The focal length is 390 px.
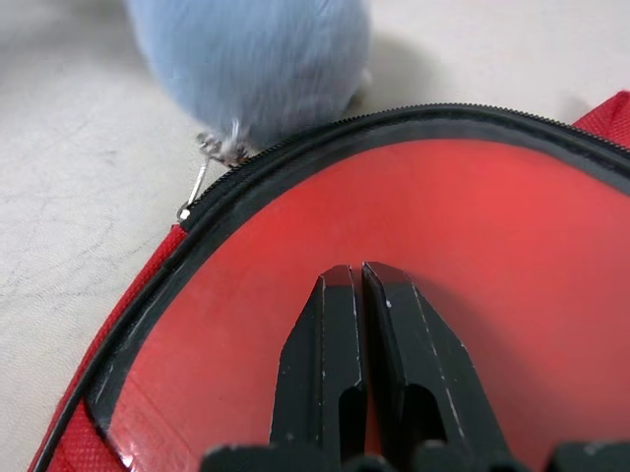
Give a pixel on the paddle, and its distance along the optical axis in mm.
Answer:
(394, 246), 107 mm

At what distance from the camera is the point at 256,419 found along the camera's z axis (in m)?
0.086

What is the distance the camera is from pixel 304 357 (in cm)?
6.7

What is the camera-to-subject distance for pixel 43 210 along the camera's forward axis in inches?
5.53

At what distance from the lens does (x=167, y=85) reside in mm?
104

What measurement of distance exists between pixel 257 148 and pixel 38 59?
139 mm

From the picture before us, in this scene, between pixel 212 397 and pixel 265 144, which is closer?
pixel 212 397

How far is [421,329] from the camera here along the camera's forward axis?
0.070 m

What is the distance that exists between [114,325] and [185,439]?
0.112ft

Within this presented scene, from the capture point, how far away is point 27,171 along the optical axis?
5.89 inches

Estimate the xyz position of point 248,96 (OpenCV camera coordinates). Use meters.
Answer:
(-0.016, -0.037, 0.102)

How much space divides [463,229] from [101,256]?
11.6 centimetres

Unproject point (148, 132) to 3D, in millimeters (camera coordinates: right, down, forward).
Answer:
(-65, -42, 155)

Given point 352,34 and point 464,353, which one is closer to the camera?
point 464,353

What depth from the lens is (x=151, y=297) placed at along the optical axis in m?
0.102

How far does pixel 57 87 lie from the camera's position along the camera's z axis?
17.1 centimetres

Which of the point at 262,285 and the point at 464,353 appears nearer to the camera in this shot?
the point at 464,353

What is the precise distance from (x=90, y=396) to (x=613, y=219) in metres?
0.146
